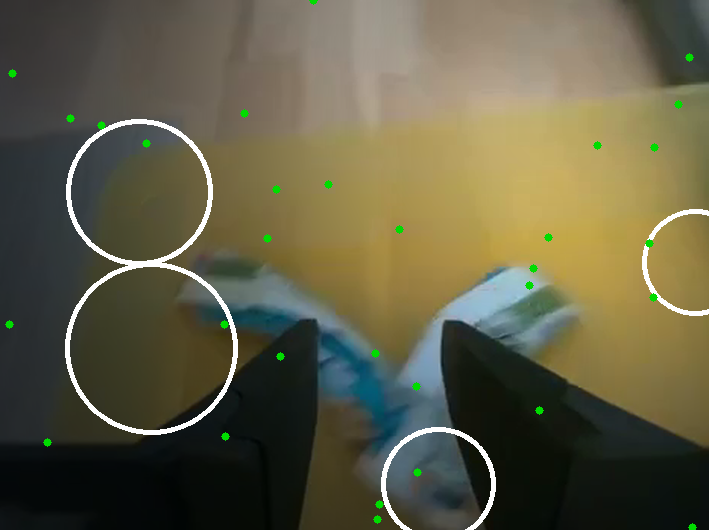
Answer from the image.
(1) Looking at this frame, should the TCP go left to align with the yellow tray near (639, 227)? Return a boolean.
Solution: false
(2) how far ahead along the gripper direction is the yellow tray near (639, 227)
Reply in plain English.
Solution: About 11.1 cm, forward only.
